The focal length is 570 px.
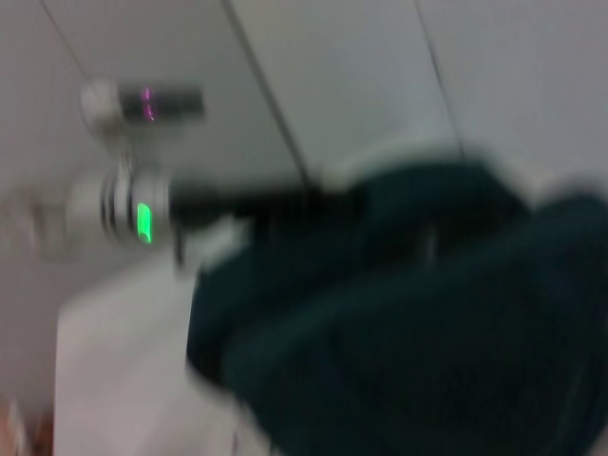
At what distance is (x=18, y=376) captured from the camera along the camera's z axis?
141.9 cm

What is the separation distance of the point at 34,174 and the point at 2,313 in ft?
1.104

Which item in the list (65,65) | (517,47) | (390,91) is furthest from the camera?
(65,65)

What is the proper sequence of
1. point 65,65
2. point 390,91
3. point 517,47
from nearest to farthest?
point 517,47
point 390,91
point 65,65

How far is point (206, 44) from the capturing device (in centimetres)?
132.0

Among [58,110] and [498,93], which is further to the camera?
[58,110]

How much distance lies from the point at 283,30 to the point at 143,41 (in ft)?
1.117

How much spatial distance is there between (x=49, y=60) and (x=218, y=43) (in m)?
0.360

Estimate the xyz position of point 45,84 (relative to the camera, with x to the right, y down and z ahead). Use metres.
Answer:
(-0.565, -0.311, 1.237)

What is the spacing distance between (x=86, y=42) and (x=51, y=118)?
0.601ft

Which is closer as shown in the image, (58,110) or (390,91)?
(390,91)

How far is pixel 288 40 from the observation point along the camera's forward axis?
1.147m

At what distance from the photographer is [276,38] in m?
1.186

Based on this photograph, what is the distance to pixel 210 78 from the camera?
1.355m

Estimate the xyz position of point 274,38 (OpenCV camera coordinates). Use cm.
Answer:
(-7.6, -39.9, 120.2)

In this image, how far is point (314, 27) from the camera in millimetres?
1012

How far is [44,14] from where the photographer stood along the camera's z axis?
117.8cm

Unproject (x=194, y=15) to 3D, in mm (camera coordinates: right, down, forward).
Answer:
(-257, -476, 1285)

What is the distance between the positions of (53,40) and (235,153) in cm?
47.0

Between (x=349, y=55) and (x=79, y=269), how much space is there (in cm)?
80.6

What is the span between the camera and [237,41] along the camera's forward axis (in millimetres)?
1338

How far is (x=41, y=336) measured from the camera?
4.537 feet

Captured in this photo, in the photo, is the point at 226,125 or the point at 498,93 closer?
the point at 498,93
